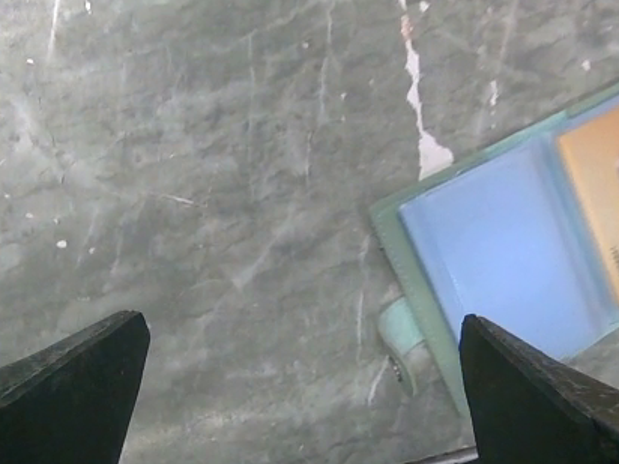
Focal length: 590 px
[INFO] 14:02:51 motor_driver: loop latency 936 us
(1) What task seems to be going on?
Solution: Possibly reaching for a flat panelled object
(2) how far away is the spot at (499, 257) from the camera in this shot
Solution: 9.8 in
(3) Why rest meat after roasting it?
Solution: Resting helps the meat keep its juices when it is cut.
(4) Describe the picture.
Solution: Two dark gripper fingers are over a worn grey surface with white marks, with a flat green-edged object with blue and orange-tan panels at the right.
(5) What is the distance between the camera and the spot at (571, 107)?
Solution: 10.2 in
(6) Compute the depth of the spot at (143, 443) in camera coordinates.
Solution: 9.1 in
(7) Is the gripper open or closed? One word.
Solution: Open
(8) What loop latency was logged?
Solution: The logged loop latency was 936 us.
